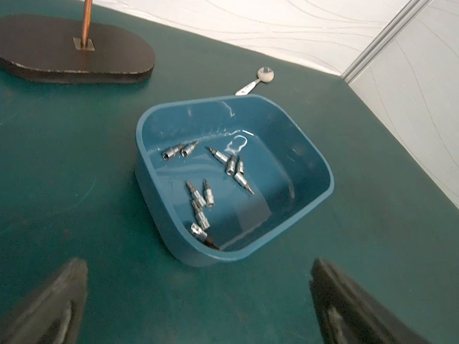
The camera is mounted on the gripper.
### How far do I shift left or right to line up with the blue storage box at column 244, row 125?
Around 70mm right.

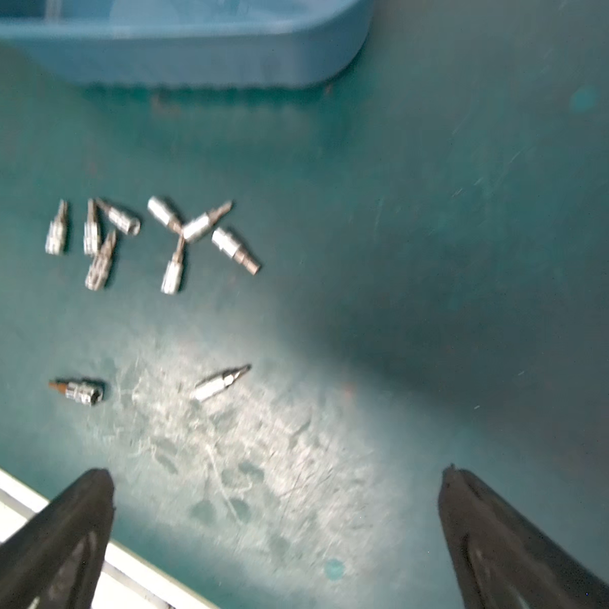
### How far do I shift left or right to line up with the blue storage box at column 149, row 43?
Around 66mm left.

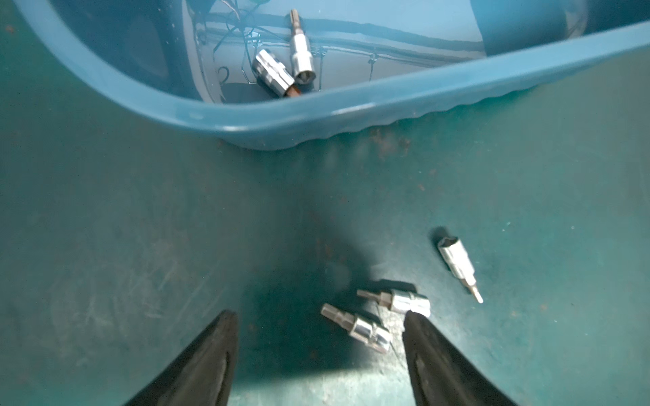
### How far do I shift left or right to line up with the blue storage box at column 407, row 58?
Around 45mm right.

